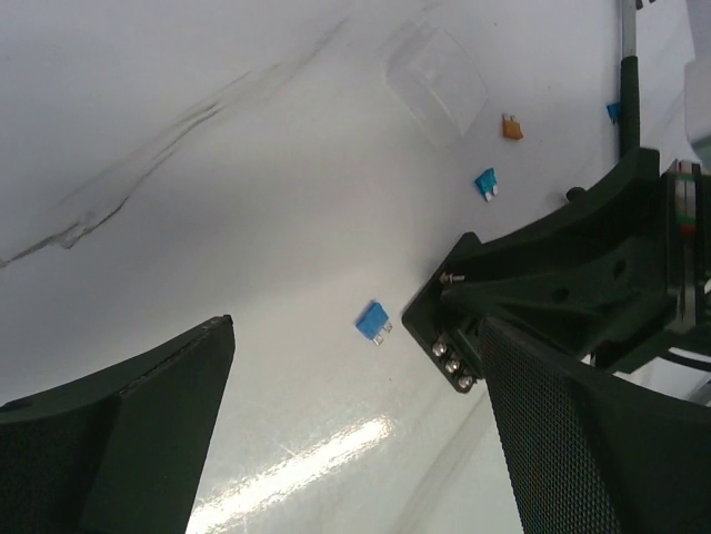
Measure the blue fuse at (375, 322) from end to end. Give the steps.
Physical size ≈ 1.9 cm
Opposite edges: (365, 337), (384, 311)
Apparent size = sqrt((384 - 365)^2 + (337 - 311)^2) = 32 px
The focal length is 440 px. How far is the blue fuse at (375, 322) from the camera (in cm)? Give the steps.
Distance from the camera = focal length * physical size / apparent size = 440 * 1.9 / 32 = 26.1 cm
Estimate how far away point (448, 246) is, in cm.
28.6
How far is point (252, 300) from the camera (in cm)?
21.1
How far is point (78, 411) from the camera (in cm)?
7.1
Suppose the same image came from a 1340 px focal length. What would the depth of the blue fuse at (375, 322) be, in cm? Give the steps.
Distance from the camera = focal length * physical size / apparent size = 1340 * 1.9 / 32 = 79.6 cm
